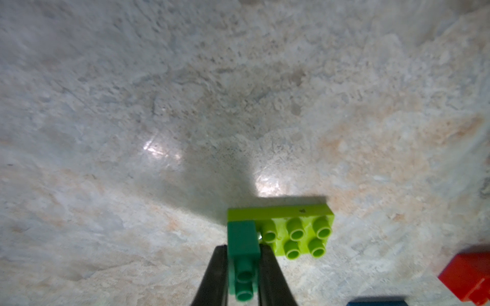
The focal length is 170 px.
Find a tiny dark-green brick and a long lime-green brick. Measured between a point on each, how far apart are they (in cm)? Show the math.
Tiny dark-green brick: at (243, 242), depth ≈ 7.9 cm
Long lime-green brick: at (294, 229), depth ≈ 9.1 cm
Difference across the image ≈ 2.7 cm
Depth difference = 9.1 - 7.9 = 1.2 cm
Straight-line distance = √(difference across the image² + depth difference²) = √(2.7² + 1.2²) = 3.0 cm
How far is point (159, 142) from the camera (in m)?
0.07
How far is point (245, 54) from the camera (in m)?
0.06
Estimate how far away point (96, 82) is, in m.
0.06
